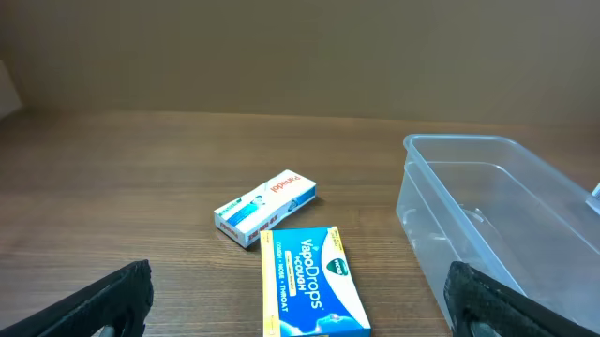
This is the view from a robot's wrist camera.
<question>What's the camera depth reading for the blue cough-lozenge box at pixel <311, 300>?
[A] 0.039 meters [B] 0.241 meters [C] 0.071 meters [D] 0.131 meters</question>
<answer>B</answer>
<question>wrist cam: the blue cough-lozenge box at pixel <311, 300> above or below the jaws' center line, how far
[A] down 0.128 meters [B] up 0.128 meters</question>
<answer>A</answer>
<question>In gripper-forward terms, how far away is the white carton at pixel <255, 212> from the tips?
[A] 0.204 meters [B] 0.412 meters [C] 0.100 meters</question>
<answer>A</answer>
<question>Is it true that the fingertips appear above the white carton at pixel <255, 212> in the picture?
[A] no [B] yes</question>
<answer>A</answer>
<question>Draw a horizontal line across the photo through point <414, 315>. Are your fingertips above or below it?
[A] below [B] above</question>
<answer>B</answer>
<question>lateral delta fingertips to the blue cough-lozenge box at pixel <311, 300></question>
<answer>Right 0.010 meters.</answer>
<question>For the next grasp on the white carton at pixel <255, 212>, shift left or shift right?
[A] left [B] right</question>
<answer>A</answer>
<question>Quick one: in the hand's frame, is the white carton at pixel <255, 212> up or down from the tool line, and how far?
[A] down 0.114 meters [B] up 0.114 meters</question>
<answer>A</answer>
